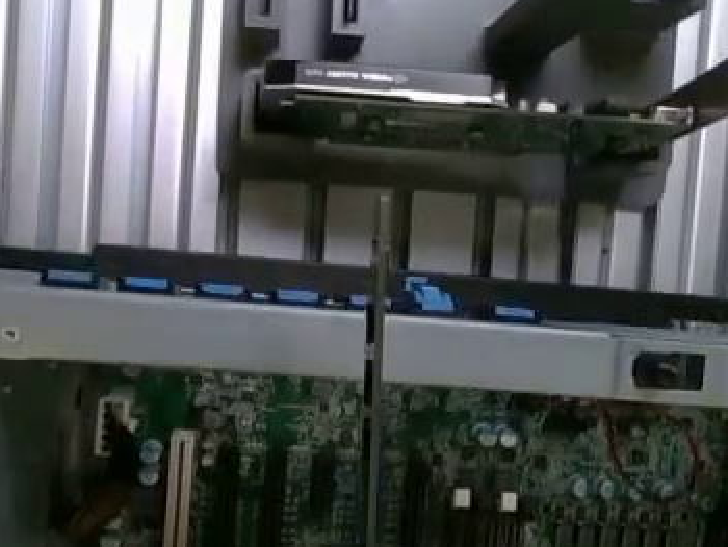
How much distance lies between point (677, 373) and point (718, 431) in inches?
7.50

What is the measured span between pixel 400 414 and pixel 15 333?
0.20 metres

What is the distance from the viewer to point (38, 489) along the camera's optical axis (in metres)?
0.27

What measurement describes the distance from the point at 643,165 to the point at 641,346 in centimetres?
19.3

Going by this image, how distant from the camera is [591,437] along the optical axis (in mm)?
376

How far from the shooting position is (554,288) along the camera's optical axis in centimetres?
37.7

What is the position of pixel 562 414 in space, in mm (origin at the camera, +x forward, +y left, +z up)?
(373, -89, -64)

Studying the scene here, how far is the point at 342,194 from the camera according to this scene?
0.38m

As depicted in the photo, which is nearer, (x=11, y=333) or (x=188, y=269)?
(x=11, y=333)

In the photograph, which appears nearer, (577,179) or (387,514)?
(387,514)

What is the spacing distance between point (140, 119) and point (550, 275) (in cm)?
20.1

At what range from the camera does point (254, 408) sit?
0.35 meters

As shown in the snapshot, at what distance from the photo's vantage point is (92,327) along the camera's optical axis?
0.634ft

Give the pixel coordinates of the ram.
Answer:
(375, 387)

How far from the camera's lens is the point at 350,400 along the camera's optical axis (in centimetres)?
35.8

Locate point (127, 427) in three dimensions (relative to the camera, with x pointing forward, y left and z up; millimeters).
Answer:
(328, 98, -64)

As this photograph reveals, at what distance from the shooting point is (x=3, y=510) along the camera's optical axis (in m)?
0.22

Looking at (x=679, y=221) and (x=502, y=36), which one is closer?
(x=502, y=36)
